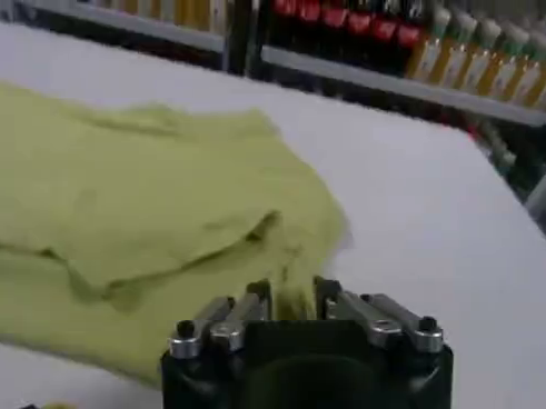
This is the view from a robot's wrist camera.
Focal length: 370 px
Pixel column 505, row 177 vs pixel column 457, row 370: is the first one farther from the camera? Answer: yes
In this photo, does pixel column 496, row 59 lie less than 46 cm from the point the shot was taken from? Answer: no
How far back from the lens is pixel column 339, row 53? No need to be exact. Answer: Around 109 cm.
